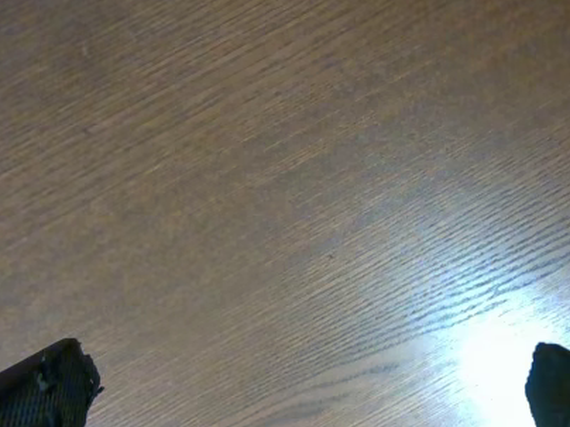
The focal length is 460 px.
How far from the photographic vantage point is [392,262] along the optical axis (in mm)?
260

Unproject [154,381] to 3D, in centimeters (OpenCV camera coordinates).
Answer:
(-7.2, 9.3, 26.1)

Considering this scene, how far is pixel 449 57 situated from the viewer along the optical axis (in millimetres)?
243

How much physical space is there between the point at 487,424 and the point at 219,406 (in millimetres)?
166

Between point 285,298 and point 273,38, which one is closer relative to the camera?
point 273,38

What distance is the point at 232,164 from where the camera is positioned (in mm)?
244

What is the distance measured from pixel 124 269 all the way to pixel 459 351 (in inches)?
7.83

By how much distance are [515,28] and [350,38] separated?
94 mm

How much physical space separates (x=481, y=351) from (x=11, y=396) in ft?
0.865

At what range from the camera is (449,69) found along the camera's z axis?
0.244 m

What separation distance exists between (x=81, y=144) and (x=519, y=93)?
23.9cm

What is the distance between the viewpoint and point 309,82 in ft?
0.787

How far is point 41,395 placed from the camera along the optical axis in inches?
3.18

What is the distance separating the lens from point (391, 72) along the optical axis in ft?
0.794

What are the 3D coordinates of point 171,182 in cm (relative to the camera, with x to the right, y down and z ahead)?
(-5.9, -1.6, 24.3)

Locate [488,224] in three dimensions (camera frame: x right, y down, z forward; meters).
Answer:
(0.119, 0.007, 0.261)

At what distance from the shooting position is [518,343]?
0.275 metres

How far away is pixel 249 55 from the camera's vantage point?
0.235m

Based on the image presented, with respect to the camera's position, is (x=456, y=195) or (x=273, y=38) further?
(x=456, y=195)

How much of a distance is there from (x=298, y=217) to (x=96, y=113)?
4.61 inches
